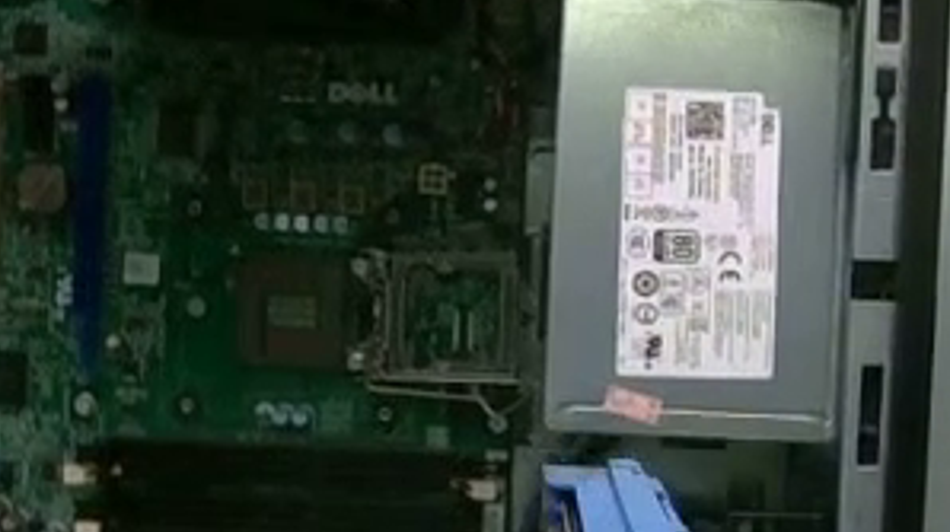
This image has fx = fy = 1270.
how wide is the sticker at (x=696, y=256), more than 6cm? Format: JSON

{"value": false}

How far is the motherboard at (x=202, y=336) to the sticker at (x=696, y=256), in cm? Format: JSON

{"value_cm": 22.1}

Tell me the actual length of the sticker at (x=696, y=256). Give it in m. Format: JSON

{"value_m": 0.076}

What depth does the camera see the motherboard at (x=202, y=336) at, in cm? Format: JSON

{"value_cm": 47.5}

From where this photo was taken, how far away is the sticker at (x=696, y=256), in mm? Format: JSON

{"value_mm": 340}

